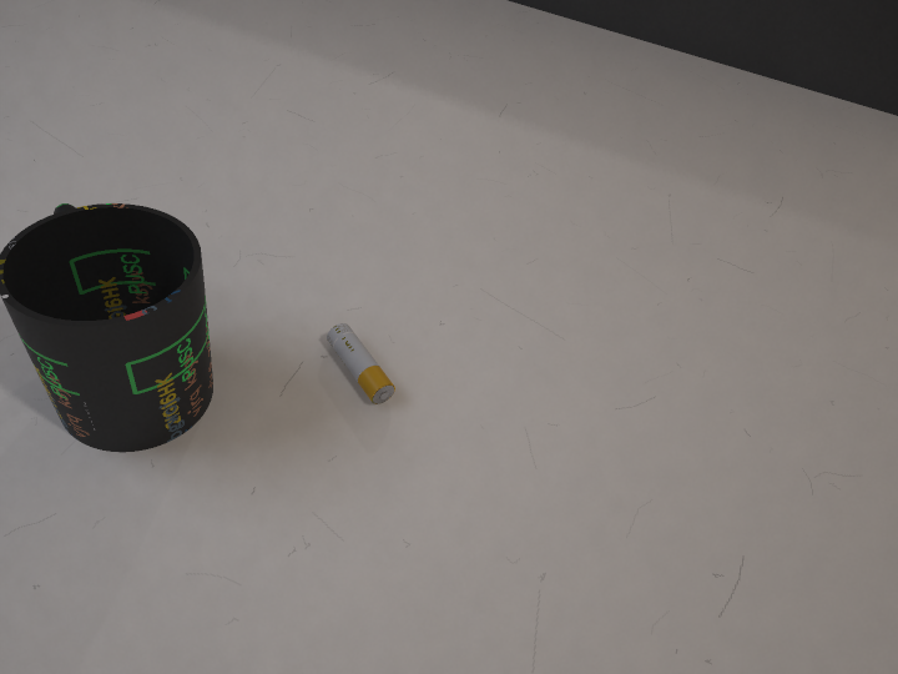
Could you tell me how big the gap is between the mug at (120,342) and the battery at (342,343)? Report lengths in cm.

6.2 centimeters

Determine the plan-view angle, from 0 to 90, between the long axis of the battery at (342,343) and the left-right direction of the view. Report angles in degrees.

56°

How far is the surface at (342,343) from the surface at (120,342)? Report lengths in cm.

12.5 centimeters

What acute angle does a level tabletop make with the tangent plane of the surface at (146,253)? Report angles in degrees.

88°

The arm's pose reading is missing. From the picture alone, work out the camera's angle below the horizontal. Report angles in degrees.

45°

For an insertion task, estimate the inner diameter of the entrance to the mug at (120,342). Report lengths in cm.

7.3 centimeters

